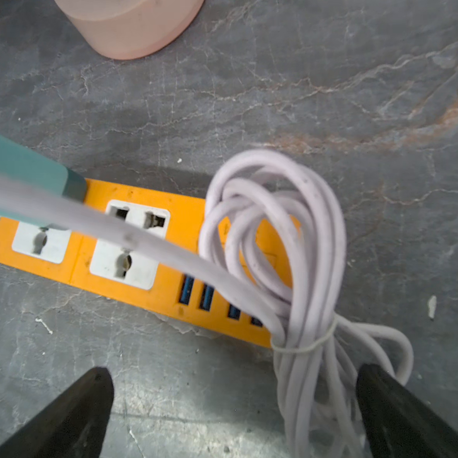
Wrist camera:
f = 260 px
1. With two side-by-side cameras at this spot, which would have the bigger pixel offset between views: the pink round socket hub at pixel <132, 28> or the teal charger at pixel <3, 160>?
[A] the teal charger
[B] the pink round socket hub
A
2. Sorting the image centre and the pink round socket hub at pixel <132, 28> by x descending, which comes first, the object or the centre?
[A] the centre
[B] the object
A
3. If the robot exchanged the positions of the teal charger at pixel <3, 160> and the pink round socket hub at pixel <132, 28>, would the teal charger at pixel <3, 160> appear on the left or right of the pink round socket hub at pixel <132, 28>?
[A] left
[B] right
B
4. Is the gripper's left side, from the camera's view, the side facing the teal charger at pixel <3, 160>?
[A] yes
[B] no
A
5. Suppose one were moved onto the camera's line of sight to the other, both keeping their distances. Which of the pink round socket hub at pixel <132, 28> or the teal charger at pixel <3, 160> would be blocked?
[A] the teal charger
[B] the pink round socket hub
B
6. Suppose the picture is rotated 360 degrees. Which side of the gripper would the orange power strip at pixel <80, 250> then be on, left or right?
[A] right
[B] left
B
